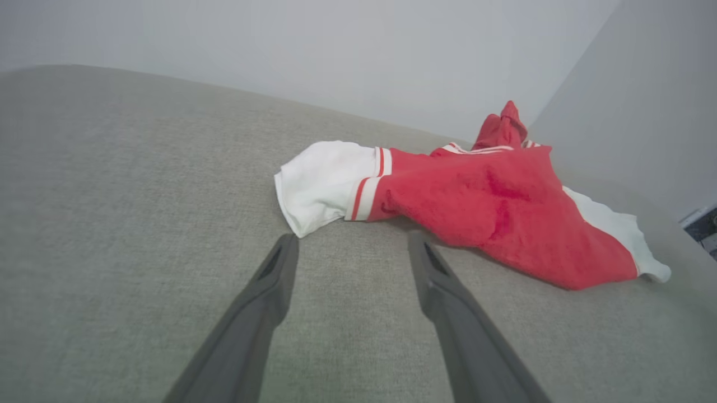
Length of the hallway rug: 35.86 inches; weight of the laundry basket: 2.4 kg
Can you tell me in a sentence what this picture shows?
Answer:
A rumpled red and white piece of clothing lies on a grey fabric-like surface, with two dark gripper fingers reaching in from the bottom.
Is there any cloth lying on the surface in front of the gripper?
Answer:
Yes, there is a crumpled piece of cloth there.
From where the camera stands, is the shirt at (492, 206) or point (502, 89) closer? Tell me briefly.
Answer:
Closer: the shirt at (492, 206)
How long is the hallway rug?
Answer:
35.86 inches
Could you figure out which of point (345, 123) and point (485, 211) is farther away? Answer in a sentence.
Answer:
The more distant is point (345, 123).
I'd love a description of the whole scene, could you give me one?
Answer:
Two dark gripper fingers point toward a grey surface where a red garment with white ends and striped bands lies in a loose heap. Plain pale walls meet in a corner behind it, and part of a dark object shows at the right edge.
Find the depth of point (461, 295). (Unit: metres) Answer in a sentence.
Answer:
That's 0.074 meters.
